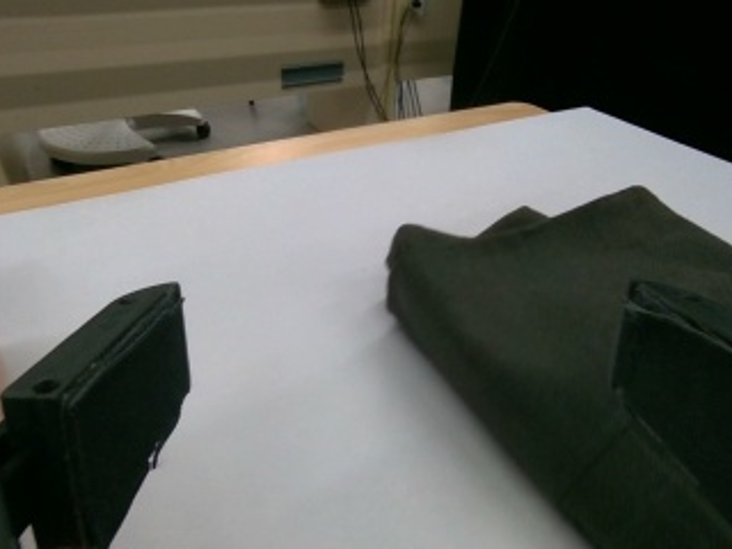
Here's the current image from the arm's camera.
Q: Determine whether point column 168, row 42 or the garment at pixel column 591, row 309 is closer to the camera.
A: the garment at pixel column 591, row 309
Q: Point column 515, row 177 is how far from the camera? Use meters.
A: approximately 0.451 m
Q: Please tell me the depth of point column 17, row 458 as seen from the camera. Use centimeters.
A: approximately 5.9 cm
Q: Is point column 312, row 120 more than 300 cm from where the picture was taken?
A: no
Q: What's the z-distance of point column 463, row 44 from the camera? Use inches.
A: approximately 56.5 in
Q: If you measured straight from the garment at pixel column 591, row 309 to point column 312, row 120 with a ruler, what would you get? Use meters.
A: approximately 2.099 m
